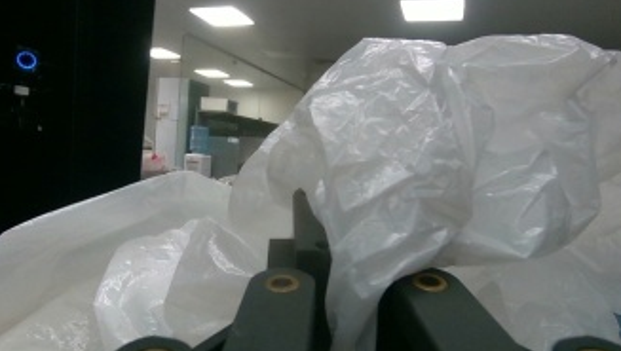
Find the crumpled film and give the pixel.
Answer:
(422,179)

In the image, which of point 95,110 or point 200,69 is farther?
point 200,69

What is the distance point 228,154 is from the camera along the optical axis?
485.2 cm

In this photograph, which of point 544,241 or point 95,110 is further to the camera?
point 95,110

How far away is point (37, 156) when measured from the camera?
1357 millimetres

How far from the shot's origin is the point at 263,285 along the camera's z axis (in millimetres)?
71

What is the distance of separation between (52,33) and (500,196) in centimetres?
163.1

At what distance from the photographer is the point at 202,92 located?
5.01 metres

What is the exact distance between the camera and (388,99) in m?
0.09

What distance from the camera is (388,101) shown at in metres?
0.09

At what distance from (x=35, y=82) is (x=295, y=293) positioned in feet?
5.06

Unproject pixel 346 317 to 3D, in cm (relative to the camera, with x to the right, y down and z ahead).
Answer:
(0.6, 2.6, 7.5)

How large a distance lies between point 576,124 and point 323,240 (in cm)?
6.7

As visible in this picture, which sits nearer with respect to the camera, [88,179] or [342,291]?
[342,291]

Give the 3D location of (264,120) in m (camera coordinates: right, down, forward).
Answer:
(-0.615, -0.731, 5.510)

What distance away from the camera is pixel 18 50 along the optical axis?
4.144 ft

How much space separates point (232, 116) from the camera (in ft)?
16.77

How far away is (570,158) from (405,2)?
4.11 meters
